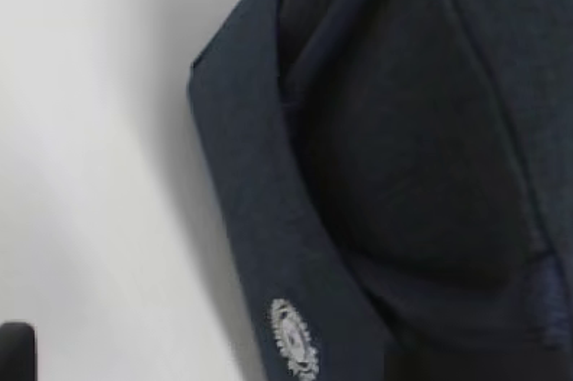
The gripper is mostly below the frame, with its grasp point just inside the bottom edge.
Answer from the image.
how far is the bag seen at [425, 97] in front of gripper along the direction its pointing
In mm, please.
104 mm
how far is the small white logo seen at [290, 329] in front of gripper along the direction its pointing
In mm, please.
148 mm
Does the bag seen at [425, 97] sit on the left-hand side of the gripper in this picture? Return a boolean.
false
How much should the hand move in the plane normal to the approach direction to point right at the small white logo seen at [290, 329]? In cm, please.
right by 3.4 cm, then down by 9.0 cm
